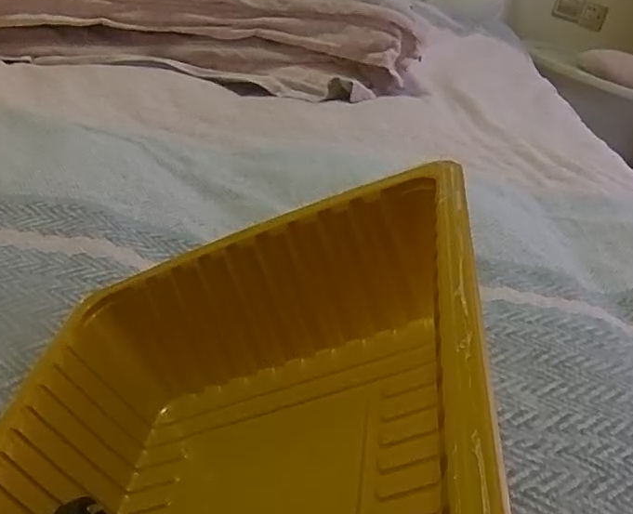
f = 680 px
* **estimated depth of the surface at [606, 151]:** 35.9 inches.
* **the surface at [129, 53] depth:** 35.8 inches.
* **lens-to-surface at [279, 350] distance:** 11.9 inches.
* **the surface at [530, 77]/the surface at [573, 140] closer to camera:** The surface at [573, 140].
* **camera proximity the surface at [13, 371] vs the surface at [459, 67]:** The surface at [13, 371].
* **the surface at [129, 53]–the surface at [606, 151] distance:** 26.5 inches.
